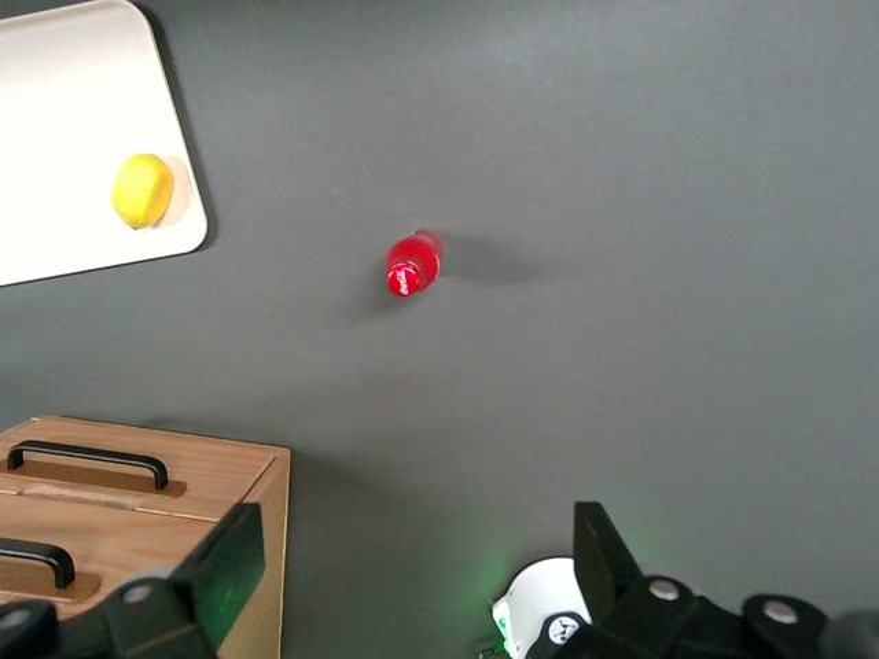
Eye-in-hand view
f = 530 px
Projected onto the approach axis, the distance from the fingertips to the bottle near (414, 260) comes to 32 cm.
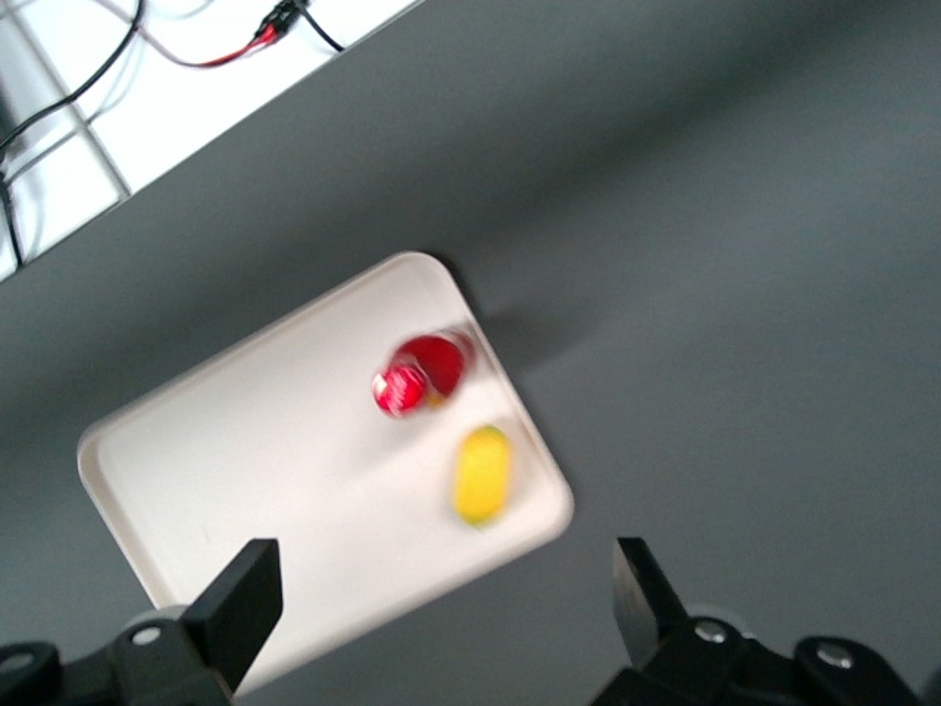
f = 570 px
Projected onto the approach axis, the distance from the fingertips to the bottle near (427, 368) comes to 19 cm.
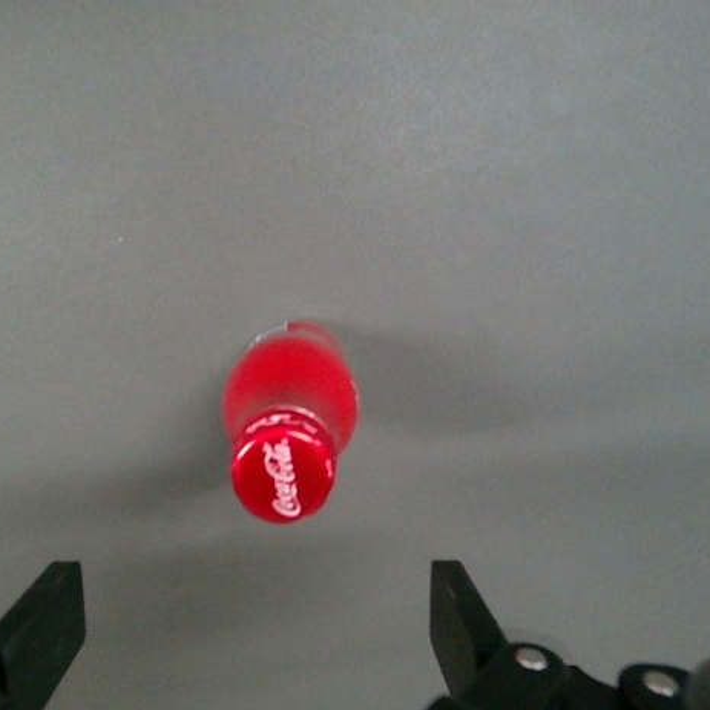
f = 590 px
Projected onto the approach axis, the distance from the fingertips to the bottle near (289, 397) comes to 2 cm.
